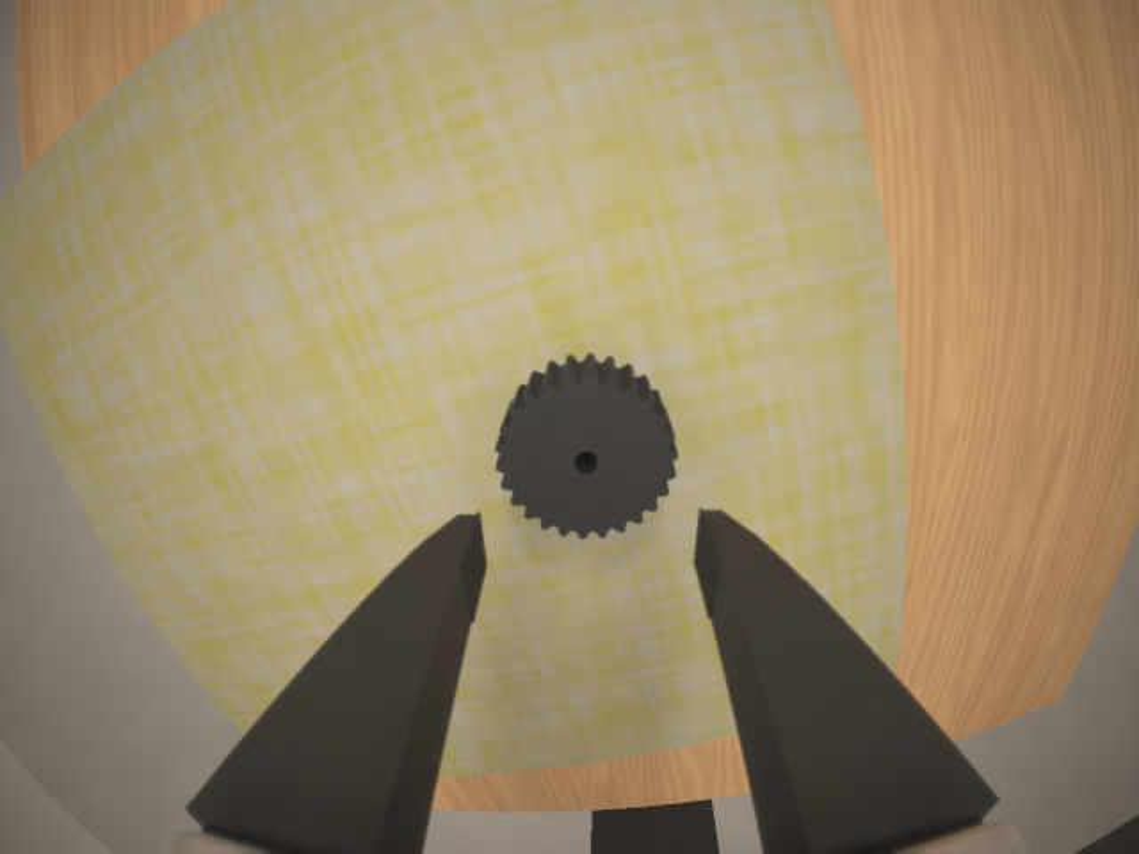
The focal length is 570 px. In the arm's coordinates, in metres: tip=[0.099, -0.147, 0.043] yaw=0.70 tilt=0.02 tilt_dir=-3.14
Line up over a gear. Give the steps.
Gear: at (586, 426)
Spot straight below the gripper: (591, 441)
Error right in the picture ≈ -0.001 m
Error up in the picture ≈ 0.005 m
Picture right, in the arm's axes = (cos(yaw), sin(yaw)) = (cos(0.70), sin(0.70)) = (0.765, 0.644)
Picture up, in the arm's axes = (-sin(yaw), cos(yaw)) = (-0.644, 0.765)
Move = error right × picture right + error up × picture up = -0.001 × (0.765, 0.644) + 0.005 × (-0.644, 0.765) = (-0.004, 0.003) m
Goal = tip + move = (0.099, -0.147) + (-0.004, 0.003) = (0.095, -0.144) m
Length of the move = √((-0.004)² + 0.003²) = 0.005 m
Already lined up (within 0.02 m)? 0.005 < 0.02, so yes
